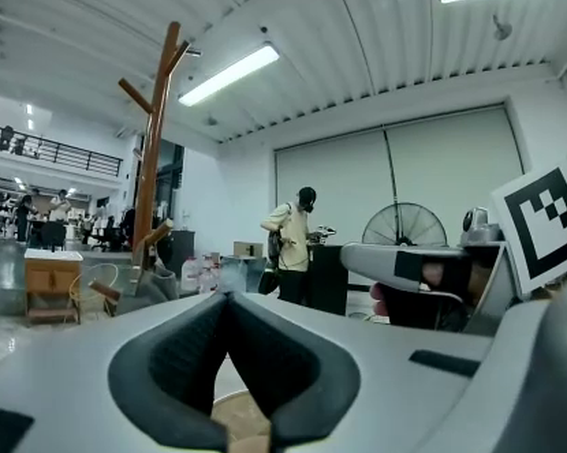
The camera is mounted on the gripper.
### Judging from the image, how far is point (216, 14) from point (334, 309), in feet? No need to be exact. Return JSON.
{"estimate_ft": 11}

### Please tell me the depth of point (226, 160) as seen from the camera. (in feet) No need to be exact. Return JSON.
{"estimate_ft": 15}

### distance camera point (216, 14)
(in feet) No need to be exact. Return JSON.
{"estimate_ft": 4}

### From the camera's point of view, which is nearer: point (334, 309) or point (383, 130)? Return JSON.
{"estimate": "point (334, 309)"}

### Order point (216, 154) and point (365, 119) by distance to the camera: which is closest? Return JSON.
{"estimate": "point (365, 119)"}

### I want to know how far point (118, 64) is from the camera. (in feet) No need to be exact. Return JSON.
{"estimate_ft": 5}

